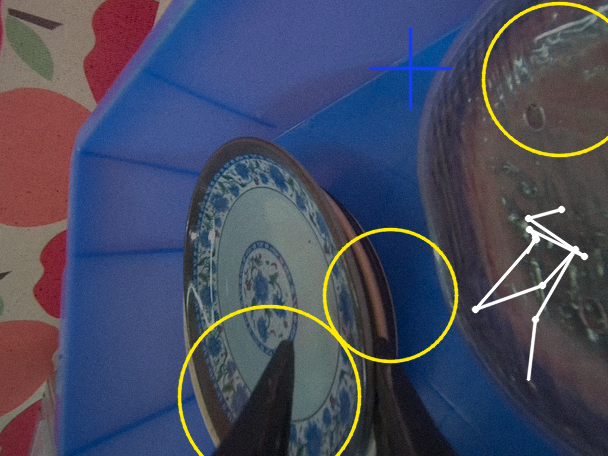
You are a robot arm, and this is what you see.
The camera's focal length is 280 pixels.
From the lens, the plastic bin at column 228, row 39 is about 122 mm away.
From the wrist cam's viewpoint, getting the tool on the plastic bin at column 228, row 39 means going up.
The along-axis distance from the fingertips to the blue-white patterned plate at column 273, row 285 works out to 52 mm.
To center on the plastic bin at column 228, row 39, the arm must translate left.
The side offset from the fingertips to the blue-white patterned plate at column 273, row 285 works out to 29 mm to the left.
